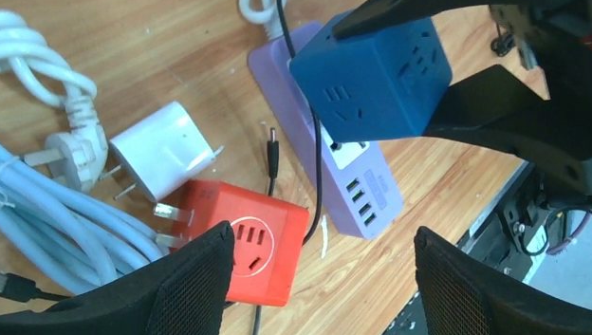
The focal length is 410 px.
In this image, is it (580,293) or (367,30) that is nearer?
(367,30)

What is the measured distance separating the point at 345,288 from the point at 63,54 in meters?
0.251

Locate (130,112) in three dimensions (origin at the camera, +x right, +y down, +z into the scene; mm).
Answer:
(-96, -32, 247)

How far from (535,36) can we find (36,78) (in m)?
0.244

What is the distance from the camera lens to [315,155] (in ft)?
0.928

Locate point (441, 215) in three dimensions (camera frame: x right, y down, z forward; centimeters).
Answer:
(14.4, 4.8, 39.3)

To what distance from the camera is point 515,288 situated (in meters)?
0.083

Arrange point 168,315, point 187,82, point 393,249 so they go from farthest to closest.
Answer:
1. point 393,249
2. point 187,82
3. point 168,315

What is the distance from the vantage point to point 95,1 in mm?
237

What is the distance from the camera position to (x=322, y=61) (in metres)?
0.211

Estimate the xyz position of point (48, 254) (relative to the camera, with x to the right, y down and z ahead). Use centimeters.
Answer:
(-12.0, 4.3, 20.6)

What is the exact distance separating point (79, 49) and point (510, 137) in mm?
230

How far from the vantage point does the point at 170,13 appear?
0.850ft

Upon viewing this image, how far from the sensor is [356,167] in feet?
0.970

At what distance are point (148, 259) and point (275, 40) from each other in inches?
5.92

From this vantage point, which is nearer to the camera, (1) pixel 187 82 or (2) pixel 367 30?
(2) pixel 367 30

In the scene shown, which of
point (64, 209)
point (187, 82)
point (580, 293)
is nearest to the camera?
point (64, 209)

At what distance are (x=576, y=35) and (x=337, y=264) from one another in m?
0.233

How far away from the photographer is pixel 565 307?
70 millimetres

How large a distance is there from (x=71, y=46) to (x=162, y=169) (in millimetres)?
83

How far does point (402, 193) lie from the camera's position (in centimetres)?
36.5

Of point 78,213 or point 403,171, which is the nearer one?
point 78,213

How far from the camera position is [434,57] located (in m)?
0.223
